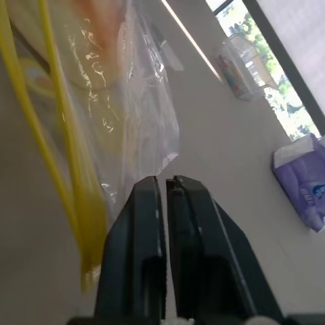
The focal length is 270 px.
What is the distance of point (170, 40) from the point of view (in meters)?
0.34

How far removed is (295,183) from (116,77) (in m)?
0.32

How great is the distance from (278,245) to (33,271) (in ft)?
0.96

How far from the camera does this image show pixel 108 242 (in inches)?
2.57

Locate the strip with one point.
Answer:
(62,184)

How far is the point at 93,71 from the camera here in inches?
5.59

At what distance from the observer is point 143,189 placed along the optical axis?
0.08 m

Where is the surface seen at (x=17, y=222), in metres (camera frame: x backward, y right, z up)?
(-0.099, -0.057, -0.023)

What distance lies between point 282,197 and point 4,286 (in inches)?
16.05

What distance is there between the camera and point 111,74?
0.483ft

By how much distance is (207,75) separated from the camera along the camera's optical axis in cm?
40.0

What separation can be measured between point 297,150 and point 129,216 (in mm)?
376

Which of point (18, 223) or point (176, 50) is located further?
point (176, 50)

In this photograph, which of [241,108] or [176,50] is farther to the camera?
[241,108]

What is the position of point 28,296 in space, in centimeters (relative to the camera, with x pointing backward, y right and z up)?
(-9.1, -4.8, -4.8)

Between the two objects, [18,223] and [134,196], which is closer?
[134,196]

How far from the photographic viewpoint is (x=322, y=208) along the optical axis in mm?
395

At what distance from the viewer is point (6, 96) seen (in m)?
0.12
